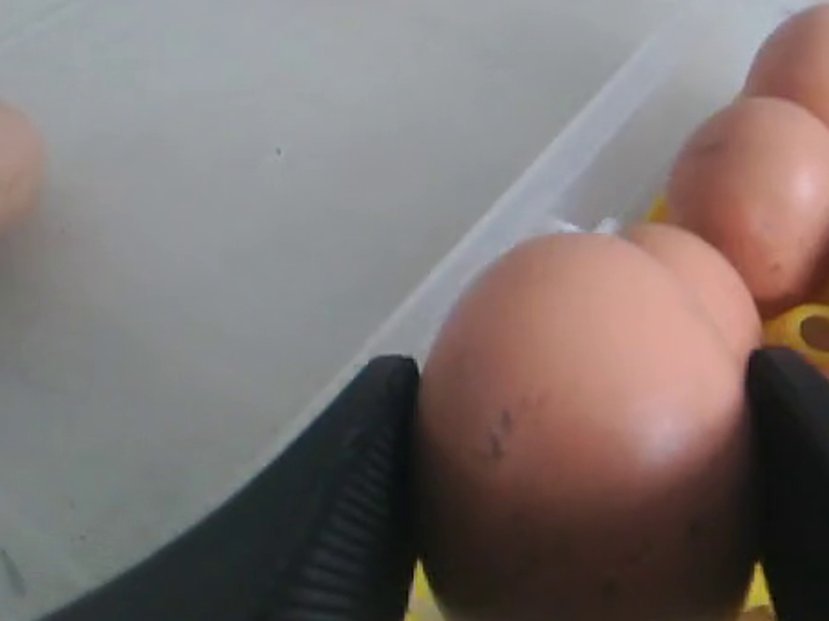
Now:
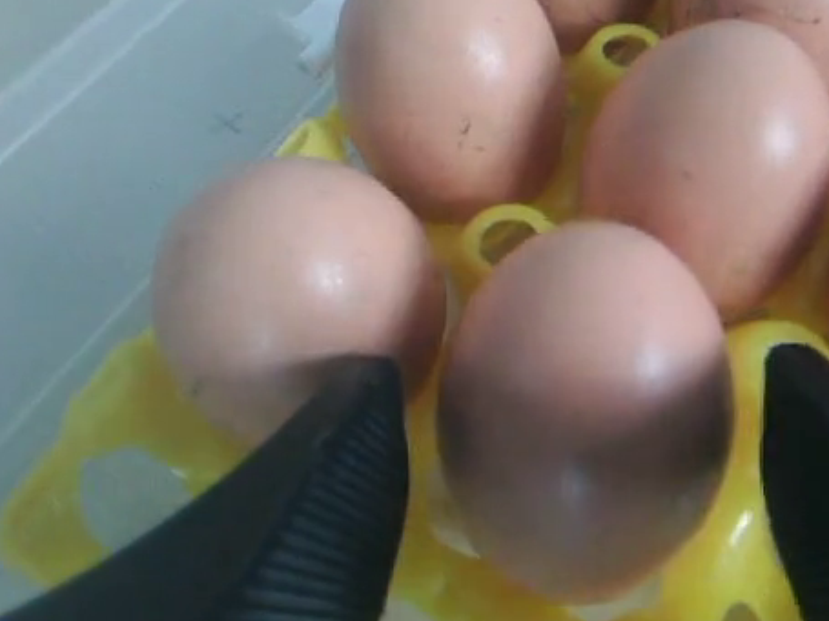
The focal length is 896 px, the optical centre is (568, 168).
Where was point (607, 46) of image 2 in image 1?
[804, 325]
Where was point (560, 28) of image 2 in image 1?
[751, 304]
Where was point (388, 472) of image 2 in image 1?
on the gripper
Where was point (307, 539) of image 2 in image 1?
on the gripper
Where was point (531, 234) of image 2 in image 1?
hidden
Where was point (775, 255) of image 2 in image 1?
out of view
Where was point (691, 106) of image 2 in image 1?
out of view
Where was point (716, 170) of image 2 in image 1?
out of view
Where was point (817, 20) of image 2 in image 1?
out of view
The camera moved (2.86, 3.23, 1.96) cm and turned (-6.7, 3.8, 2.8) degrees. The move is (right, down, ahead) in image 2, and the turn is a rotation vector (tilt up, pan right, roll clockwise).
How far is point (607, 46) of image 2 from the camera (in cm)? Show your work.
Same point in image 1: (804, 325)
Lens distortion: small
With the camera's turn undone = (804, 325) rotated by (6.7, -3.8, -2.8) degrees = (743, 207)
Disparity in y = 207 - 46 = 161 px
Pixels from centre = 207 - 168 = 39 px
Depth = (focal length × move down - pixels from centre × move ahead) / disparity = (896 × 3.23 - 39 × 1.96) / 161 = (2894.08 - 76.44) / 161 = 2817.64 / 161 = 17.5 cm
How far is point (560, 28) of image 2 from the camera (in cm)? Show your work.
Same point in image 1: (751, 304)
Lens distortion: small
With the camera's turn undone = (751, 304) rotated by (6.7, -3.8, -2.8) degrees = (692, 190)
Disparity in y = 190 - 28 = 162 px
Pixels from centre = 190 - 168 = 22 px
Depth = (focal length × move down - pixels from centre × move ahead) / disparity = (896 × 3.23 - 22 × 1.96) / 162 = (2894.08 - 43.12) / 162 = 2850.96 / 162 = 17.6 cm
